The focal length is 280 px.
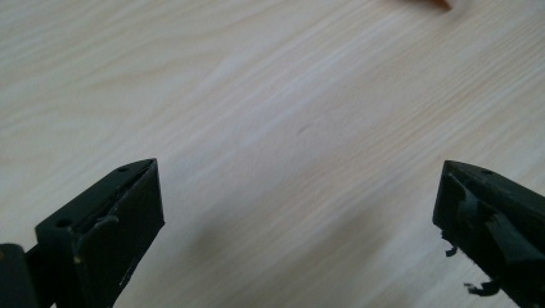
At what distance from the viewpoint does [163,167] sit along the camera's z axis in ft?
0.409

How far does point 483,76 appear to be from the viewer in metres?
0.142

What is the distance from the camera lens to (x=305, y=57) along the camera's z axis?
0.475 ft

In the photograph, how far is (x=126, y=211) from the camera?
70 mm

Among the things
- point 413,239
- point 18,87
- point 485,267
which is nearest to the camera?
point 485,267

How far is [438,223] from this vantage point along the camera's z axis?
0.084 meters

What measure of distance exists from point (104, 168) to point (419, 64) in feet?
0.530

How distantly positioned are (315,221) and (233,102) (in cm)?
6.8

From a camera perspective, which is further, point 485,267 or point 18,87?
point 18,87

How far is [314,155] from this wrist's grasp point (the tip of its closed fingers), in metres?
0.017

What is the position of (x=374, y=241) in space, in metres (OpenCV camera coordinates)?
(0.042, 0.036, 0.114)

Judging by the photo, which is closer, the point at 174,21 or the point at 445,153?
the point at 445,153

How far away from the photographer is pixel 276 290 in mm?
108

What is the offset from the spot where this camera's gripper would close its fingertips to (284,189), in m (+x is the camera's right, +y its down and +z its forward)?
(-0.004, 0.008, 0.008)

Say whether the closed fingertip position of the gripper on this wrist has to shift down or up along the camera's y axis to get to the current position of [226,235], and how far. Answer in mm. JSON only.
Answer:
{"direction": "down", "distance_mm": 26}

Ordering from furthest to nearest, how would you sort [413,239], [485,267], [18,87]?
[18,87] → [413,239] → [485,267]

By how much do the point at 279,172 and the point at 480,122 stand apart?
10.0cm

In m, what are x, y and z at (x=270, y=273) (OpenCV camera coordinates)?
(-0.001, 0.048, 0.110)

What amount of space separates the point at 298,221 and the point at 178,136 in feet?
0.220

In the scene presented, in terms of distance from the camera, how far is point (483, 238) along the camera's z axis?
7.0 cm

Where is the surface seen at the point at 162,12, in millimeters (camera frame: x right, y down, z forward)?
(-61, -79, 155)

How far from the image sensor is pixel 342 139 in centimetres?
12.9

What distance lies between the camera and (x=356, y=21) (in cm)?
15.3

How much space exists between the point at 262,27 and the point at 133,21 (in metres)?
0.072

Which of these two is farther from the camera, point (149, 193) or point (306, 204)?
point (306, 204)

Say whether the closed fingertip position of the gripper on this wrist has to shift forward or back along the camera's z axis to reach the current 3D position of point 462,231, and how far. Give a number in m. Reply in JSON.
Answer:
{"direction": "back", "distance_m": 0.038}
